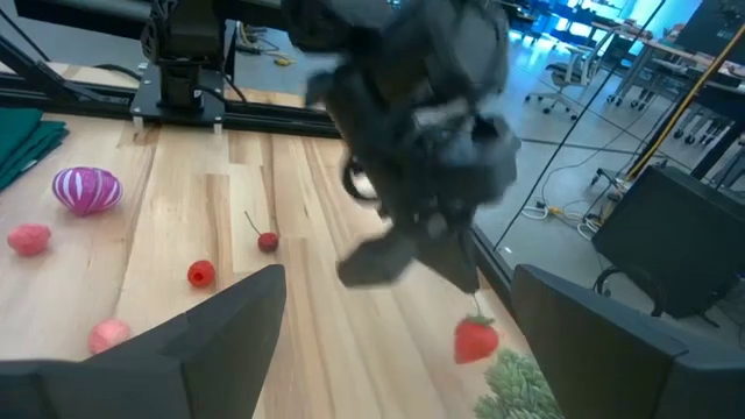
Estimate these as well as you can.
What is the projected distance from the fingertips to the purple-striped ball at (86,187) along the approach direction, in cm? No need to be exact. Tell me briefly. The purple-striped ball at (86,187): 25 cm.
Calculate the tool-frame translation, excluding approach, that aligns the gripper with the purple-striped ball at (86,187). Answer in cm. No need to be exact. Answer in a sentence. Move the gripper 29 cm to the left and 5 cm down.
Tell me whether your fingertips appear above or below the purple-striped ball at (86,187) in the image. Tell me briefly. In the image, the fingertips are below the purple-striped ball at (86,187).
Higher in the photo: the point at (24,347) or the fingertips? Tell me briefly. In the photo, the fingertips appear higher than the point at (24,347).
